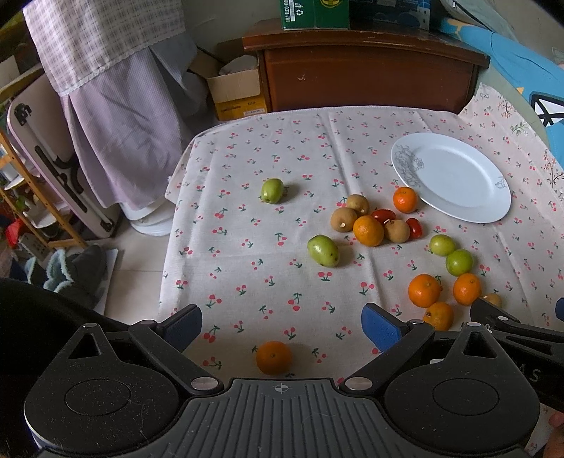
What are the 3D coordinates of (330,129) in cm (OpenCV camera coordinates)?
(8.2, -19.6, 41.9)

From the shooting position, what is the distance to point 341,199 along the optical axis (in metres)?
0.322

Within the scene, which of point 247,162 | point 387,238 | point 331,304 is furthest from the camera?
point 247,162

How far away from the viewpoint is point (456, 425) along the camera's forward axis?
38 mm

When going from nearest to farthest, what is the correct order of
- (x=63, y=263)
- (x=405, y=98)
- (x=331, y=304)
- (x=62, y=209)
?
(x=331, y=304) → (x=405, y=98) → (x=63, y=263) → (x=62, y=209)

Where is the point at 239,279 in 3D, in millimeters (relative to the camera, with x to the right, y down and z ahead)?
(-45, 38, 269)

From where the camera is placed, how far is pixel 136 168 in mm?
559

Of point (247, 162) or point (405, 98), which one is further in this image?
point (405, 98)

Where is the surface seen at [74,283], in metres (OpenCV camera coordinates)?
(-0.551, 0.105, 0.531)

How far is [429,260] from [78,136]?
2.416ft

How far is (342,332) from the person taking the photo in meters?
0.225

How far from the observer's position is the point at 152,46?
1.272 ft

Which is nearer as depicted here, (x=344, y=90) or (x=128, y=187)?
(x=344, y=90)

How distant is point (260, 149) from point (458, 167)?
0.321m

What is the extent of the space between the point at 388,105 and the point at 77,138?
71.6 cm

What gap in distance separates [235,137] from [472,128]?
48.1 centimetres

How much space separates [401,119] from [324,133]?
0.166 m

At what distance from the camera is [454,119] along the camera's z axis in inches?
16.49

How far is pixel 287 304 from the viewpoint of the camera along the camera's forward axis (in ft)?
0.813

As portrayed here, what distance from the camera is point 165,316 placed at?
24.6 cm

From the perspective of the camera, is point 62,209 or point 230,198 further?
point 62,209

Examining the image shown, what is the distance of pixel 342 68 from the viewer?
1.297 feet

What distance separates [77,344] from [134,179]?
61.3 cm
